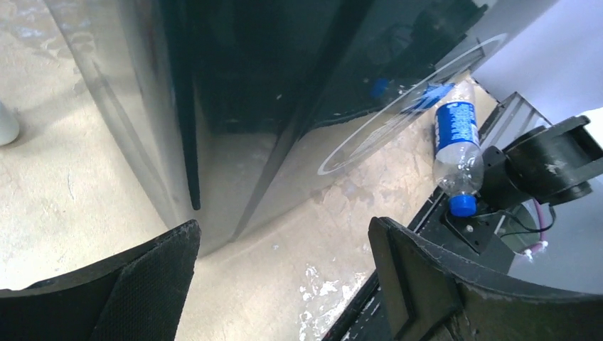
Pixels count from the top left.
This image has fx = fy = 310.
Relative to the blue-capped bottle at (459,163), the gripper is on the left.
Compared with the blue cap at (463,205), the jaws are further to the left in the image.
